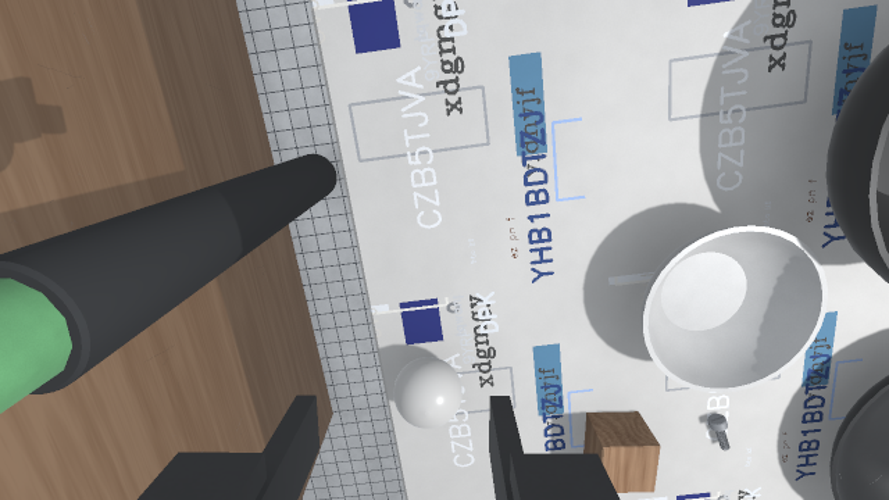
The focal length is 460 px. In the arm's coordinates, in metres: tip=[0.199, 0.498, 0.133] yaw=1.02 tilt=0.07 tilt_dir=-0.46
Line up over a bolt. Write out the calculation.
Bolt: at (718, 427)
Spot straight below the gripper: (428, 228)
Offset right in the image ≈ 0.192 m
Offset up in the image ≈ -0.135 m
Image right, in the arm's axes = (cos(yaw), sin(yaw)) = (cos(1.02), sin(1.02)) = (0.523, 0.852)
Image up, in the arm's axes = (-sin(yaw), cos(yaw)) = (-0.852, 0.523)
Move = offset right × image right + offset up × image up = 0.192 × (0.523, 0.852) + (-0.135) × (-0.852, 0.523) = (0.215, 0.093) m
Goal = tip + move = (0.199, 0.498) + (0.215, 0.093) = (0.414, 0.591) m
Distance to move = √(0.215² + 0.093²) = 0.234 m
Lined up already (within 0.02 m)? 0.234 ≥ 0.02, so no
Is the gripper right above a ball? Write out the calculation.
Ball: at (428, 392)
Spot straight below the gripper: (428, 228)
Offset right in the image ≈ -0.001 m
Offset up in the image ≈ -0.089 m
Image right, in the arm's axes = (cos(yaw), sin(yaw)) = (cos(1.02), sin(1.02)) = (0.523, 0.852)
Image up, in the arm's axes = (-sin(yaw), cos(yaw)) = (-0.852, 0.523)
Move = offset right × image right + offset up × image up = -0.001 × (0.523, 0.852) + (-0.089) × (-0.852, 0.523) = (0.075, -0.047) m
Goal = tip + move = (0.199, 0.498) + (0.075, -0.047) = (0.274, 0.451) m
Distance to move = √(0.075² + (-0.047)²) = 0.089 m
Lined up (within 0.02 m)? 0.089 ≥ 0.02, so no
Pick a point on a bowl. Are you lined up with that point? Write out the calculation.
Bowl: at (734, 309)
Spot straight below the gripper: (428, 228)
Offset right in the image ≈ 0.192 m
Offset up in the image ≈ -0.052 m
Image right, in the arm's axes = (cos(yaw), sin(yaw)) = (cos(1.02), sin(1.02)) = (0.523, 0.852)
Image up, in the arm's axes = (-sin(yaw), cos(yaw)) = (-0.852, 0.523)
Move = offset right × image right + offset up × image up = 0.192 × (0.523, 0.852) + (-0.052) × (-0.852, 0.523) = (0.145, 0.136) m
Goal = tip + move = (0.199, 0.498) + (0.145, 0.136) = (0.344, 0.634) m
Distance to move = √(0.145² + 0.136²) = 0.199 m
Lined up (within 0.02 m)? 0.199 ≥ 0.02, so no
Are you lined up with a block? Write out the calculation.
Block: at (624, 449)
Spot straight below the gripper: (428, 228)
Offset right in the image ≈ 0.120 m
Offset up in the image ≈ -0.132 m
Image right, in the arm's axes = (cos(yaw), sin(yaw)) = (cos(1.02), sin(1.02)) = (0.523, 0.852)
Image up, in the arm's axes = (-sin(yaw), cos(yaw)) = (-0.852, 0.523)
Move = offset right × image right + offset up × image up = 0.120 × (0.523, 0.852) + (-0.132) × (-0.852, 0.523) = (0.175, 0.033) m
Goal = tip + move = (0.199, 0.498) + (0.175, 0.033) = (0.374, 0.531) m
Distance to move = √(0.175² + 0.033²) = 0.178 m
Lined up (within 0.02 m)? 0.178 ≥ 0.02, so no
